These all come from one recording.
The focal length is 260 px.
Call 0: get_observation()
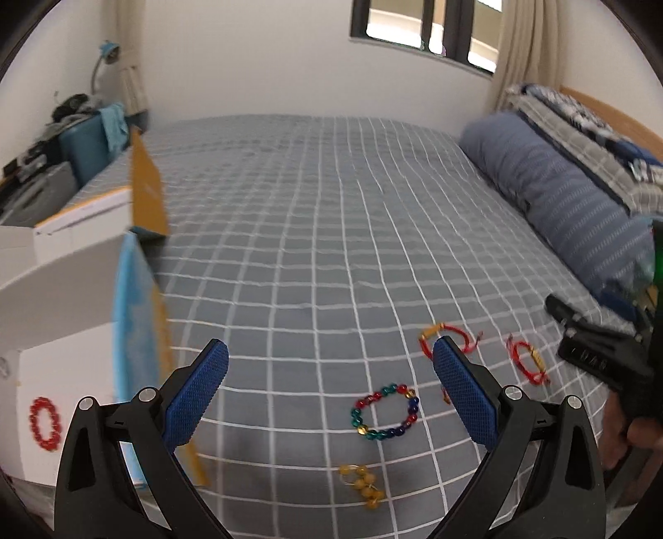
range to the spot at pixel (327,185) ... 23.2 inches
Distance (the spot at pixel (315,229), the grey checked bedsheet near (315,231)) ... 0.4 inches
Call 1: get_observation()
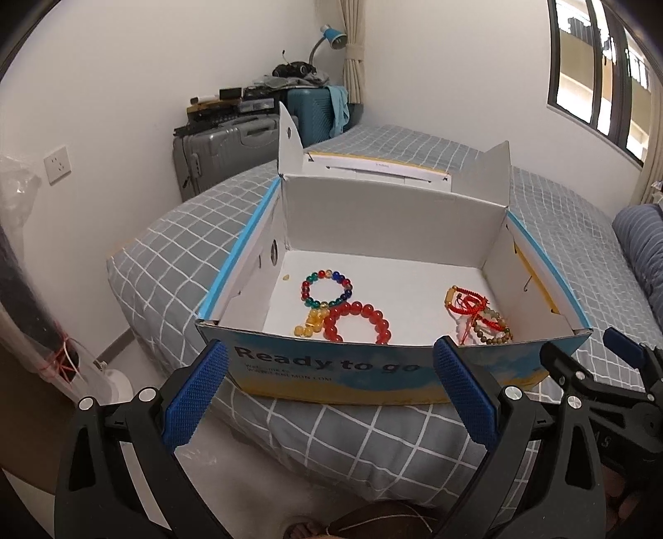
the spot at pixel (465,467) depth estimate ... 6.4 inches
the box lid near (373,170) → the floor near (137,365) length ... 41.8 inches
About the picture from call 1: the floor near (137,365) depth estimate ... 29.2 inches
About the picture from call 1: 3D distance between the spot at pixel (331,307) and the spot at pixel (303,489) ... 25.1 inches
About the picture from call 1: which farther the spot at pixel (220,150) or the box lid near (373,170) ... the spot at pixel (220,150)
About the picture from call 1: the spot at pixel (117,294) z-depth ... 13.5 inches
